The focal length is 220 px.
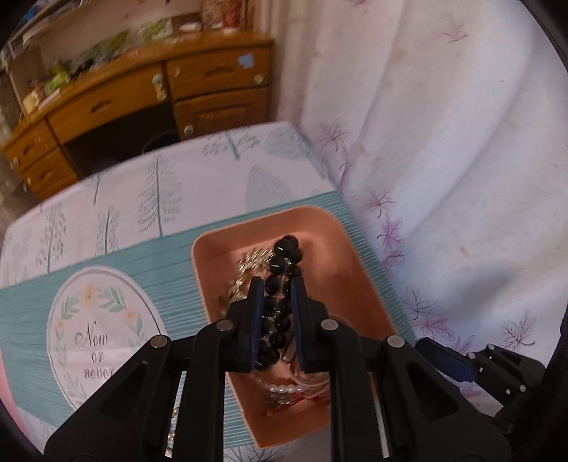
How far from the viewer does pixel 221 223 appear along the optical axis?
23.3 centimetres

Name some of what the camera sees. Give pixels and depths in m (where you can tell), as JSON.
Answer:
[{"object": "black bead bracelet", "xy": [281, 263]}, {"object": "pink tray", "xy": [358, 285], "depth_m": 0.177}]

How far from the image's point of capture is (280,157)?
0.294 m

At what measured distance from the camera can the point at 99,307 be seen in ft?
0.541

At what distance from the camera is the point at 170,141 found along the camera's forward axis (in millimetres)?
715

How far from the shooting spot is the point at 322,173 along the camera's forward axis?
285 millimetres

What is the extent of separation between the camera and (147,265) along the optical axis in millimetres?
199

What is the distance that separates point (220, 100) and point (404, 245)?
702 mm

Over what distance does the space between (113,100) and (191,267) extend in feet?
2.260

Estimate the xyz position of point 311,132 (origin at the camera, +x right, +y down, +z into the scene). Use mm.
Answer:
(82, -235, 520)

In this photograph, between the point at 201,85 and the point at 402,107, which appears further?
the point at 201,85

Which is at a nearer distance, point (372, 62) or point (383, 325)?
point (383, 325)

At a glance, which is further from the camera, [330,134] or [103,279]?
[330,134]

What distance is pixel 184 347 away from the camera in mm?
65

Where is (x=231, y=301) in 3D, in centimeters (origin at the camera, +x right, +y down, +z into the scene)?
(-4.1, 6.7, 17.7)

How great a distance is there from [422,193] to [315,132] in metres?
0.326

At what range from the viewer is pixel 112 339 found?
0.151m

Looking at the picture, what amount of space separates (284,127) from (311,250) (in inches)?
8.67
